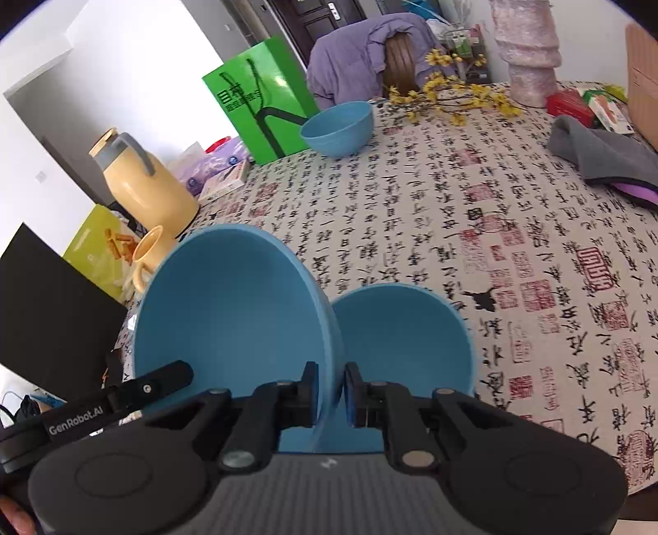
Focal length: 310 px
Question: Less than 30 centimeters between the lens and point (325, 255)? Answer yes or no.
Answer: no

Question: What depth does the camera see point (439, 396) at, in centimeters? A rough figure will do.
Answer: 8 centimeters

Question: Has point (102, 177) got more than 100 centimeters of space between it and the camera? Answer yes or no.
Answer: yes

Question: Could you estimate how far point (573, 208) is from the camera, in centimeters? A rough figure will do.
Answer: 28 centimeters

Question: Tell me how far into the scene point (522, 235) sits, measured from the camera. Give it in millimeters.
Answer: 301 millimeters

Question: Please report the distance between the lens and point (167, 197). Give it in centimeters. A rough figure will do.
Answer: 61 centimeters

